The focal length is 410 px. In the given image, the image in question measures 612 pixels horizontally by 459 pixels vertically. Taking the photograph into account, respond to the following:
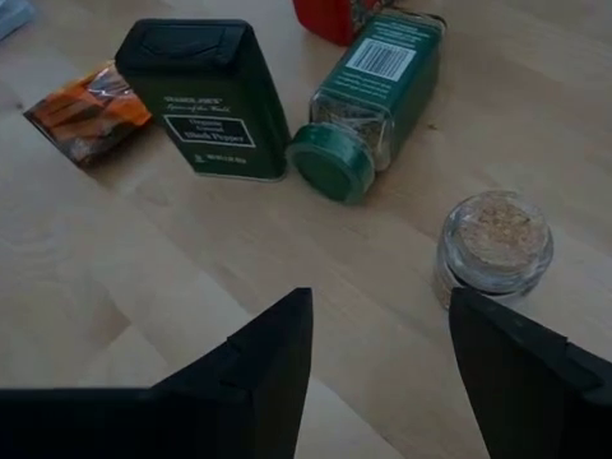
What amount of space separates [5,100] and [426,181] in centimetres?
31.0

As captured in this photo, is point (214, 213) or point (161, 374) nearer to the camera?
point (161, 374)

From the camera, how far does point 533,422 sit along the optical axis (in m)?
0.064

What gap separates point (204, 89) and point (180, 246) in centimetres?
8.9

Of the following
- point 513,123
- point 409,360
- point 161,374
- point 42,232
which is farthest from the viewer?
point 42,232

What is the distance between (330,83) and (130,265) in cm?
14.5

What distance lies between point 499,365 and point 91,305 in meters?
0.213

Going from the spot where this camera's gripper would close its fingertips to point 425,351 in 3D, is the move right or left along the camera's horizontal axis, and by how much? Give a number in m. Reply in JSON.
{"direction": "right", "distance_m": 0.033}

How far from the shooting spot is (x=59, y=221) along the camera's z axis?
0.258 m

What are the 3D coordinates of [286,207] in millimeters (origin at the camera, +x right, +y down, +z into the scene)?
(-10, -12, 230)

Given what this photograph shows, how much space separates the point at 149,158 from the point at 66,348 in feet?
0.385

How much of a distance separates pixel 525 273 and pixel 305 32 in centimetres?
23.4

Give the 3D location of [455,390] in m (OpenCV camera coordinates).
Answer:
(0.064, 0.069, 0.171)

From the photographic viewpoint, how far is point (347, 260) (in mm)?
209

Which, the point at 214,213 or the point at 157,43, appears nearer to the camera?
the point at 157,43

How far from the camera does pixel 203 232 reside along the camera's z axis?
23.4 cm

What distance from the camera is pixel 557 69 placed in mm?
237

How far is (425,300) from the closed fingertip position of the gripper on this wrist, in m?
0.092

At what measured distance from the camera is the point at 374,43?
0.701 feet

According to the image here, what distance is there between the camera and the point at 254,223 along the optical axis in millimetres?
230

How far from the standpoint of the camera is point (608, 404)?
47mm

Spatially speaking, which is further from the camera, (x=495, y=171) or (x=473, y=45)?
(x=473, y=45)

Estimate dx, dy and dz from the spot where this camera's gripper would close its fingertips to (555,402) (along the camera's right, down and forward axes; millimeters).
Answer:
(17, 6, -50)

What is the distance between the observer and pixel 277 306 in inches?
3.59

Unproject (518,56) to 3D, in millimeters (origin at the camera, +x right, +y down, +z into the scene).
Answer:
(132, -108, 247)

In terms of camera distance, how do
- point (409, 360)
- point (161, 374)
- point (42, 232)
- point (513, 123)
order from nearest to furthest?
point (409, 360) → point (161, 374) → point (513, 123) → point (42, 232)

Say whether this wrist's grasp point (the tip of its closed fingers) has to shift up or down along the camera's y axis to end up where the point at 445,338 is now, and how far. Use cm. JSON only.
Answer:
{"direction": "down", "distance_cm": 3.0}
